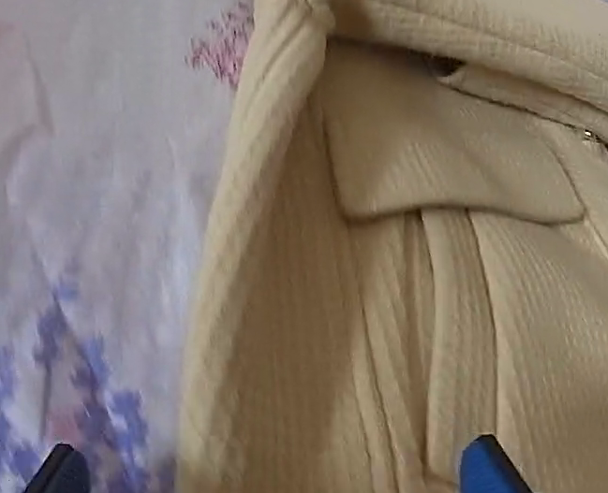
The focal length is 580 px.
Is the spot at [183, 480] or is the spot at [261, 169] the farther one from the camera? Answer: spot at [261, 169]
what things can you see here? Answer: a cream garment, floral fabric, gripper tips
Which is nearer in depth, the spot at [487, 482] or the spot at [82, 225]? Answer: spot at [487, 482]
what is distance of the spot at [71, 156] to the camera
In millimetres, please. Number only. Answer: 177
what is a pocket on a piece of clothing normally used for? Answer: it's normally used for holding small things like keys or a phone.
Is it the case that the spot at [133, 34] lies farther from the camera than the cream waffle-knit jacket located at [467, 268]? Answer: Yep
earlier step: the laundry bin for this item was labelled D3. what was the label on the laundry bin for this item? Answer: the laundry bin was labelled D3.
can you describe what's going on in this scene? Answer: a cream-coloured textured garment with a pocket flap is lying on a pale fabric printed with purple and pink flowers. two dark blue gripper tips show at the bottom edge of the view.
